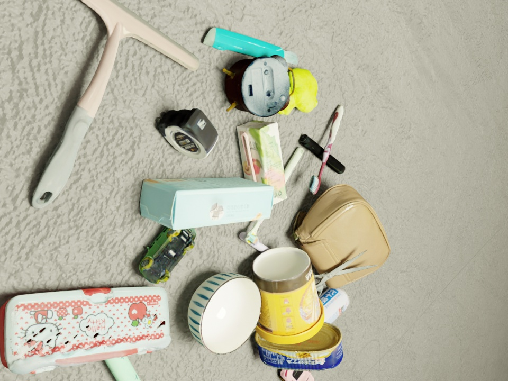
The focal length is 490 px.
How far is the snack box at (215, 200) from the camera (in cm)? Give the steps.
Edge pixels: (139, 205), (273, 202)
Real size ≈ 18.1 cm
Apparent size = √((273 − 139)² + (205 − 202)²) = 134 px
Distance = focal length × real size ÷ apparent size = 490 × 18.1 ÷ 134 = 66.2 cm
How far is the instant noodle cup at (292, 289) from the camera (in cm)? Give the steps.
Edge pixels: (287, 247), (287, 344)
Real size ≈ 15.6 cm
Apparent size = 344 − 247 = 97 px
Distance = focal length × real size ÷ apparent size = 490 × 15.6 ÷ 97 = 78.8 cm
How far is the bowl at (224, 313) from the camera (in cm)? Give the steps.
Edge pixels: (224, 272), (224, 353)
Real size ≈ 11.9 cm
Apparent size = 353 − 272 = 81 px
Distance = focal length × real size ÷ apparent size = 490 × 11.9 ÷ 81 = 72.0 cm
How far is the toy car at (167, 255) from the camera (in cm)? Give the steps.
Edge pixels: (192, 228), (150, 282)
Real size ≈ 9.0 cm
Apparent size = √((192 − 150)² + (282 − 228)²) = 68 px
Distance = focal length × real size ÷ apparent size = 490 × 9.0 ÷ 68 = 64.9 cm
